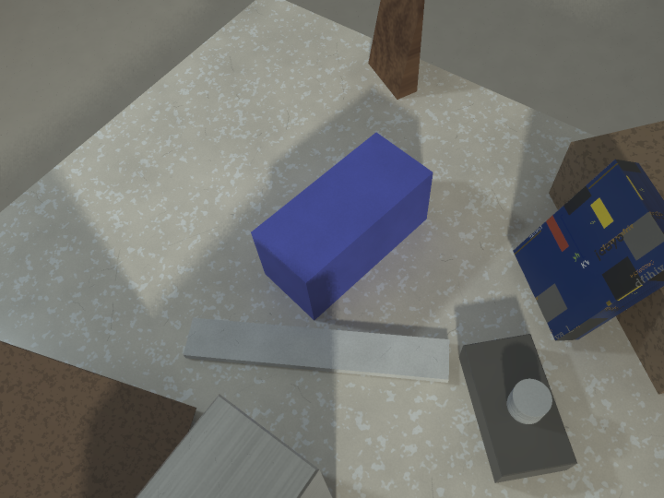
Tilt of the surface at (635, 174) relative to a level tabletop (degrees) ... 28
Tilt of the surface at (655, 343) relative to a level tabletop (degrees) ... 90
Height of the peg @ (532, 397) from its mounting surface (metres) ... 0.013
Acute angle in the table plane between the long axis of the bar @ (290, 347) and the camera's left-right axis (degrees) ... 7
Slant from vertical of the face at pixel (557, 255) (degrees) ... 28
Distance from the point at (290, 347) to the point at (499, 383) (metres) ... 0.106
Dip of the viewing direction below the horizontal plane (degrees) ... 59
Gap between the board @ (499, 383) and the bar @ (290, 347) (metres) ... 0.005
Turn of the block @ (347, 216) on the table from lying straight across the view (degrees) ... 44
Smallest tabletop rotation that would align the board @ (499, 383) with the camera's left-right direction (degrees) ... 81
